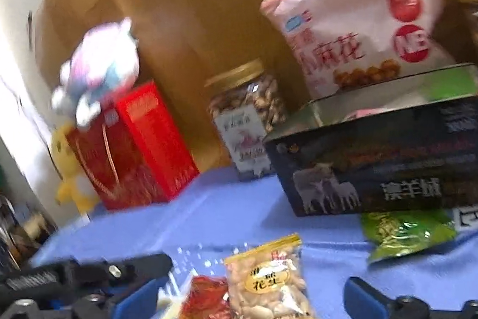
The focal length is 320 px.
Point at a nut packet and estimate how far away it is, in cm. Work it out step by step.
Position in the image: (268, 288)
Endpoints: (230, 305), (306, 285)
Size in the image = √((306 - 230)² + (305 - 285)²) = 79 px
Real size ≈ 5.2 cm
Distance from the camera = focal length · real size / size in the image = 320 · 5.2 / 79 = 21.1 cm
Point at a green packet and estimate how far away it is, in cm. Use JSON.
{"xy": [398, 233], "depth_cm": 19.6}
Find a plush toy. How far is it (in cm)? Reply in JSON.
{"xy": [103, 67], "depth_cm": 42.2}
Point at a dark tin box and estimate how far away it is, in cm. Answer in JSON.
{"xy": [410, 142], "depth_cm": 20.2}
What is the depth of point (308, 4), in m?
0.315
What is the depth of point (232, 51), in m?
0.448
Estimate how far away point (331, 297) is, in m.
0.193
